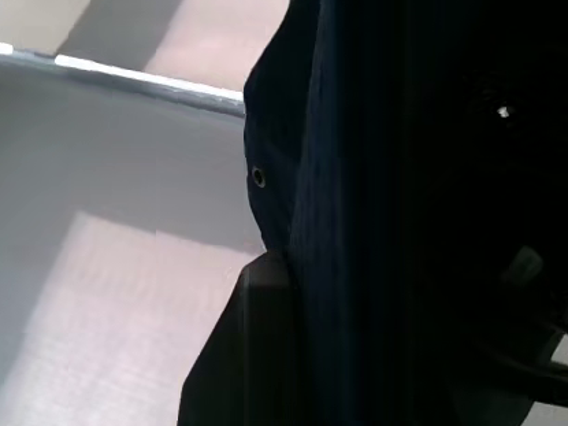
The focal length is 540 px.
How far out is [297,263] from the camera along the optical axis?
0.261ft

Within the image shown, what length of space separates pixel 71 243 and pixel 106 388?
210mm

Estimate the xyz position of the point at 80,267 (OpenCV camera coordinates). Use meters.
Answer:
(-0.278, 0.075, 0.717)

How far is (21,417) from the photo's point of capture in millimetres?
626

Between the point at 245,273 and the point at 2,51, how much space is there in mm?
956

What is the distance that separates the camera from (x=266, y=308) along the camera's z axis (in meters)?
0.073

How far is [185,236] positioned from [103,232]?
11.7cm

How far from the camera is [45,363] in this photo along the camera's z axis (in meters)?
0.657

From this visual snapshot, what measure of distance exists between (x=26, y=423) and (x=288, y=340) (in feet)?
2.226

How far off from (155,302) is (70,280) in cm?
12.4

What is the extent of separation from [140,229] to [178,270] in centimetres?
8.5

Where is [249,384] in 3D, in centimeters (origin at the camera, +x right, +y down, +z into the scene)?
(-0.4, 2.0, 6.4)

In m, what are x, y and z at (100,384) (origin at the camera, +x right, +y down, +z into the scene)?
(-0.226, 0.212, 0.646)

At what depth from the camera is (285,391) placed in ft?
0.212

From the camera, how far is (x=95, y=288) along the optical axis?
2.308ft

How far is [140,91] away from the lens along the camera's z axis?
84.3 centimetres

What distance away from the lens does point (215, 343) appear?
0.072 m

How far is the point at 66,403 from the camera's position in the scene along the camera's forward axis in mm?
634
